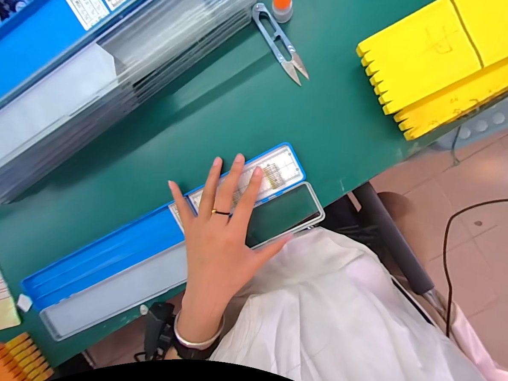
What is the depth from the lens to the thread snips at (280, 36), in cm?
29.0
